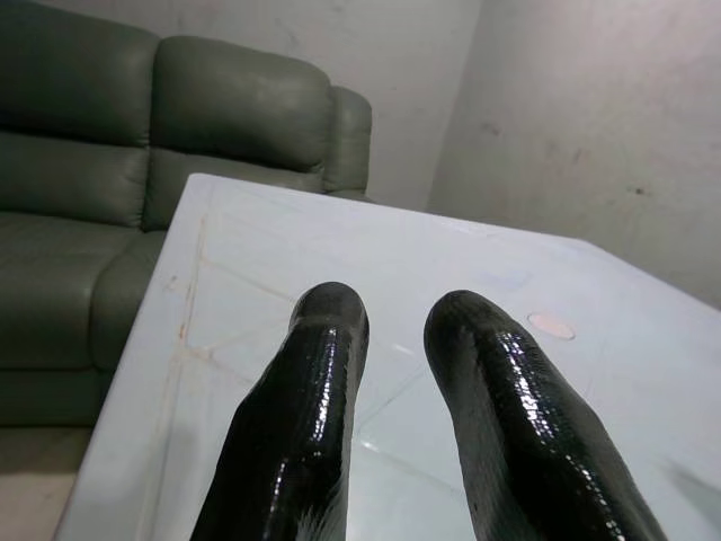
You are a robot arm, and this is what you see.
Quick one: point (604, 321) or point (165, 384), which is farther out from the camera? Return JSON.

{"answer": "point (604, 321)"}

depth of point (150, 520)
(Unit: mm) No need to be exact. Return JSON.

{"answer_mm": 191}

what depth is point (616, 340) at
(Unit: mm) No need to be exact. Return JSON.

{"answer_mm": 487}

depth from camera for point (406, 513)
(Unit: mm) No need to be exact. Return JSON.

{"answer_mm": 224}

